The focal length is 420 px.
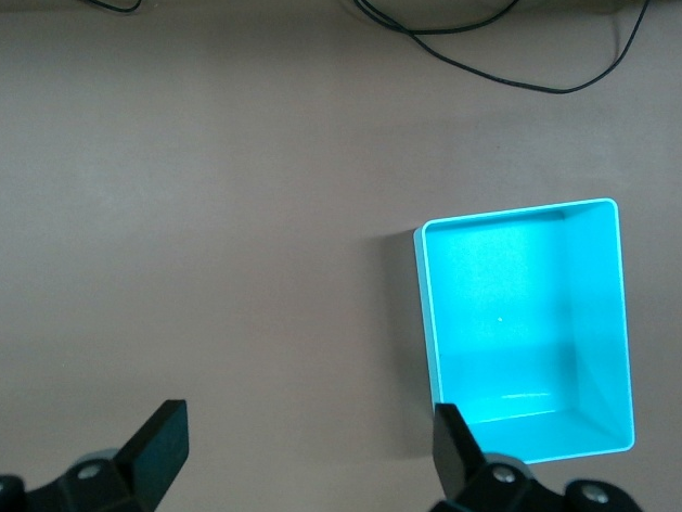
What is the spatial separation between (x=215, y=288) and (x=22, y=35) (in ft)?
1.405

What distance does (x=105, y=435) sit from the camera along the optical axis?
606mm

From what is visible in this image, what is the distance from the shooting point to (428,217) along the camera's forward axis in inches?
23.59

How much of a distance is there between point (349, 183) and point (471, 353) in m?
0.303

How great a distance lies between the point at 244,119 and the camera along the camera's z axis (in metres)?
0.582

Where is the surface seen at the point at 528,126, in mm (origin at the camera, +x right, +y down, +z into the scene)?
(267, -185, 595)

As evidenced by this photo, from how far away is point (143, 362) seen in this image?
23.63 inches

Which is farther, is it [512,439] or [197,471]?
[197,471]

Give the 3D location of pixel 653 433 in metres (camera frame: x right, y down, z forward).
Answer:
(0.474, 0.269, 0.629)

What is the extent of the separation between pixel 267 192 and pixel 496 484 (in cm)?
53.0

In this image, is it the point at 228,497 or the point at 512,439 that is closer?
the point at 512,439

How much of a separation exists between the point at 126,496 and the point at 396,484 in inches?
24.17

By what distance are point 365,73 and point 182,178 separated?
29.4cm

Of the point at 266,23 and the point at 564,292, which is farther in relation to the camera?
the point at 564,292

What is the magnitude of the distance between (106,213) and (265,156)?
236 millimetres

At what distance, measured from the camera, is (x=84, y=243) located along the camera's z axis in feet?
1.925

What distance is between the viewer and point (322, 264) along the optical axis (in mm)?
599

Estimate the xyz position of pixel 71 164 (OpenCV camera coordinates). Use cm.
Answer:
(-37.5, -12.7, 57.9)

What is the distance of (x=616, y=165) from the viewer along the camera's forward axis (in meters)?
0.602

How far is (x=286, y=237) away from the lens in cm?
59.5

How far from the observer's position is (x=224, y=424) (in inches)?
24.01
